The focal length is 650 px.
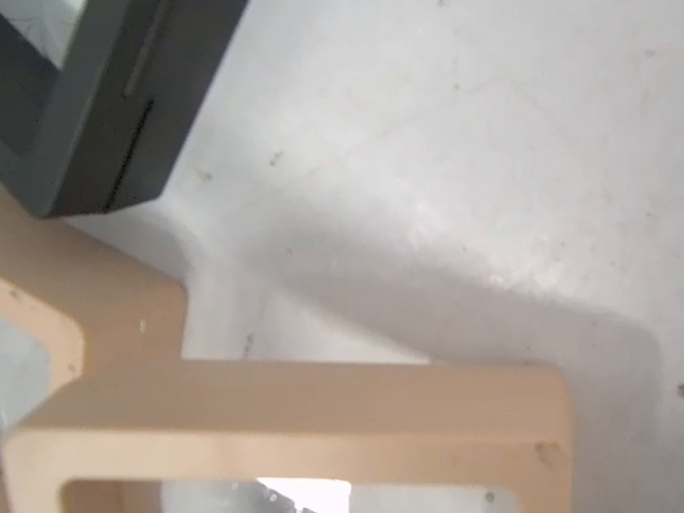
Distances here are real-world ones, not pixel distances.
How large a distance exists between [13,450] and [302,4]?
6.4 centimetres

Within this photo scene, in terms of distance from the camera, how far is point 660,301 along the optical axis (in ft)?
0.263

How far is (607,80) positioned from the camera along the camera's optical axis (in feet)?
0.255

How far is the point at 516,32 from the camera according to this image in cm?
8.3

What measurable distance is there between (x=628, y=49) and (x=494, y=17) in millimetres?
18

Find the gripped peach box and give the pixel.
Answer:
(288, 415)

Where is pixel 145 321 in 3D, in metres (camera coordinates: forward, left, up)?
(0.121, 0.029, -0.010)

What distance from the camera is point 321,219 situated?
0.353 ft

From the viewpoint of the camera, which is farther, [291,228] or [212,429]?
[291,228]

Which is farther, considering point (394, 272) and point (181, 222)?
point (181, 222)

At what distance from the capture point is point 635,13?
2.92 inches

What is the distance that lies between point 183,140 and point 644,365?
80mm

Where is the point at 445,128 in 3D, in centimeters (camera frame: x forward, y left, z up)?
(9.2, -1.5, 1.7)

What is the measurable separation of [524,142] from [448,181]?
0.013 m

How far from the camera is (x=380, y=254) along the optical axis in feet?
0.338

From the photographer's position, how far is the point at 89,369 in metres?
0.114

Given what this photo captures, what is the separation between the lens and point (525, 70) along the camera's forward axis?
0.084m
